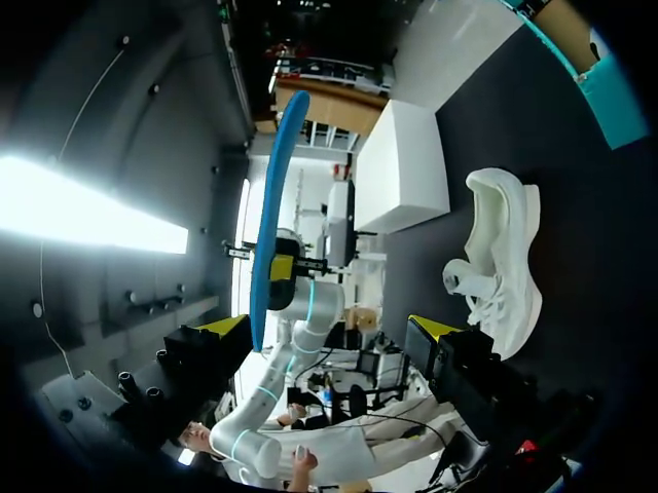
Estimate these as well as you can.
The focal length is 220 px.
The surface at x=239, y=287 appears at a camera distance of 453.5 cm.
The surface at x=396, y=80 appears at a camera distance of 245.9 cm.
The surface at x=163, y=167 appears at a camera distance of 248.5 cm.
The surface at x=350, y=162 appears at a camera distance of 485.2 cm.
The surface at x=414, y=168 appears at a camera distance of 45.0 cm.
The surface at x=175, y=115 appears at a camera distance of 234.3 cm.
